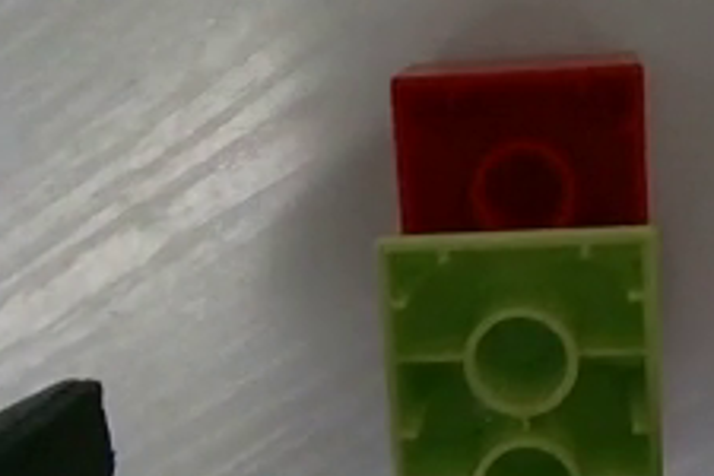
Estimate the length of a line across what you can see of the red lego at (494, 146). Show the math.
Physical span ≈ 3.1 cm
Edges: (398, 152), (642, 139)
Span in pixels = √((642 - 398)² + (152 - 139)²) = 244 px
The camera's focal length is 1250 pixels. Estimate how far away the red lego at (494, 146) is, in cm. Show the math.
Distance from the camera = focal length × physical span / span in pixels = 1250 × 3.1 / 244 = 15.9 cm
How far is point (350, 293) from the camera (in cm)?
18.6
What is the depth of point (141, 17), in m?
0.18
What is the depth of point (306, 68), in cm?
17.8
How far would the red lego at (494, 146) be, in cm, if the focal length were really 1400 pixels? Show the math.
Distance from the camera = focal length × physical span / span in pixels = 1400 × 3.1 / 244 = 17.8 cm
